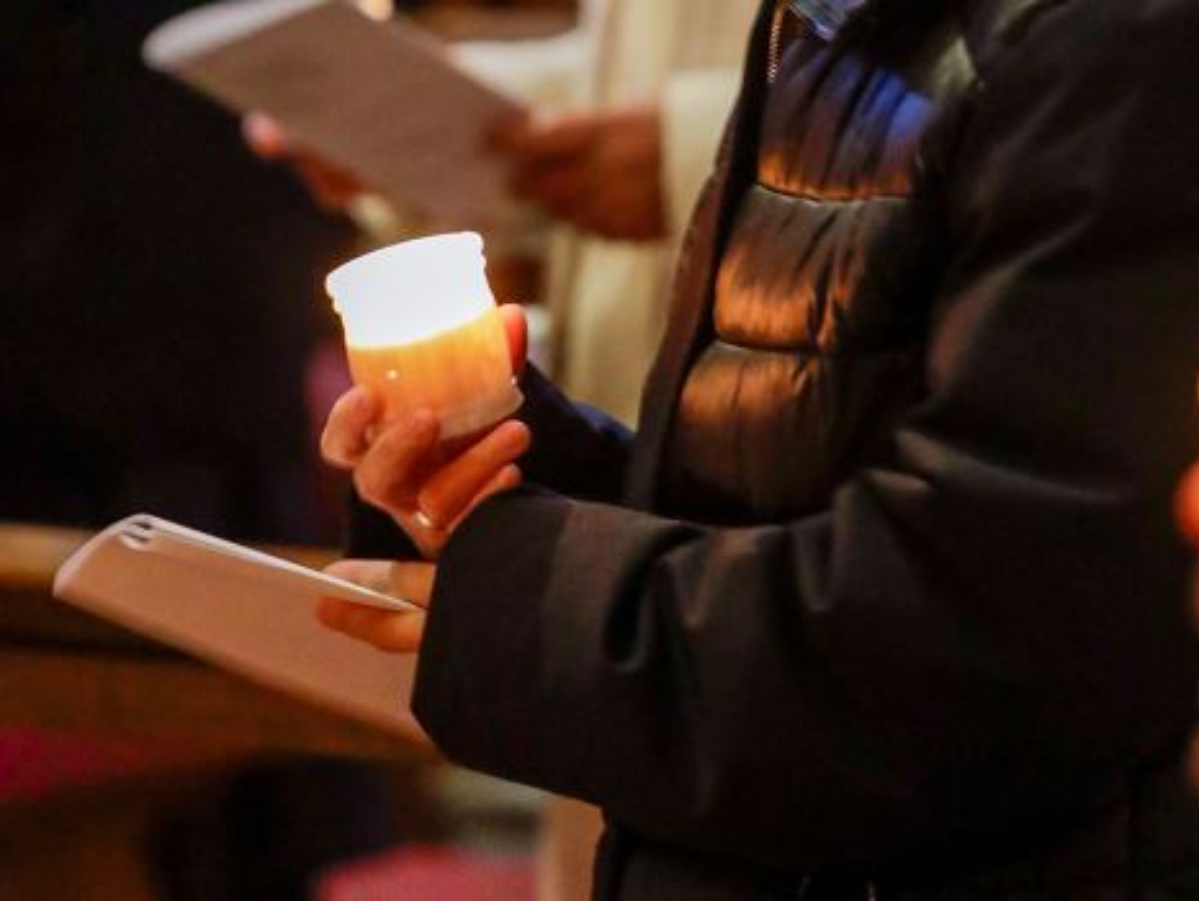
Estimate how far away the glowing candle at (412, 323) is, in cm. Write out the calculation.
Edge pixels: (401, 241), (454, 441)
True size ≈ 8.1 cm
Apparent size = √((454 - 401)² + (441 - 241)²) = 207 px
Focal length ≈ 6840 px
Depth = focal length × true size / apparent size = 6840 × 8.1 / 207 = 267.7 cm
